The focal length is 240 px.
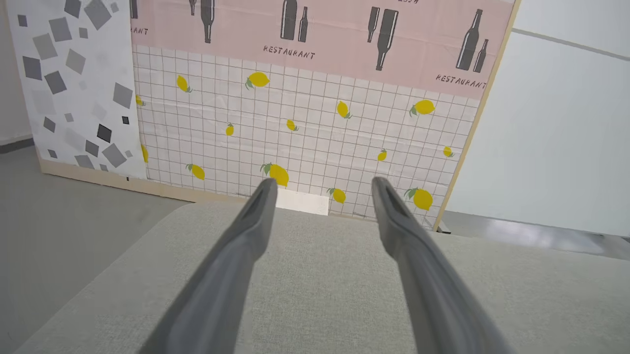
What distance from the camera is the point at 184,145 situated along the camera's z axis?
946 mm

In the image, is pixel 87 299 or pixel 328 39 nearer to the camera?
pixel 87 299

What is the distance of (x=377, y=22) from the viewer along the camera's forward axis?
0.740 meters

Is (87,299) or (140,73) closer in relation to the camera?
(87,299)

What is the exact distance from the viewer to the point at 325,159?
916mm

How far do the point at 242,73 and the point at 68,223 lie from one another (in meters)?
0.812

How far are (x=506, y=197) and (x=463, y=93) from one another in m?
0.627

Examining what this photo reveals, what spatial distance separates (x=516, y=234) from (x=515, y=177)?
0.265 m

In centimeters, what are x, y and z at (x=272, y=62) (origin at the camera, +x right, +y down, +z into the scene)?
(-13.0, -35.2, 80.7)

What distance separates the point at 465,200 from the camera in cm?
110.8

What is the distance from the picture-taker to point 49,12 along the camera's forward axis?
2.600 ft

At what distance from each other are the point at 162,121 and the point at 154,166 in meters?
0.204

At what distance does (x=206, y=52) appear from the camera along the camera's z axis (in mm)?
813

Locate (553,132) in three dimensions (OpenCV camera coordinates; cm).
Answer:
(100.7, -14.4, 96.3)

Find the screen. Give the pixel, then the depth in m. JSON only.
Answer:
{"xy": [315, 123], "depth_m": 0.871}

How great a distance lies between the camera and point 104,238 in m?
0.791

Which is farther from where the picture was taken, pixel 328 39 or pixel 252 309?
pixel 328 39

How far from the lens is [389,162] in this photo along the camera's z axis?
896 millimetres
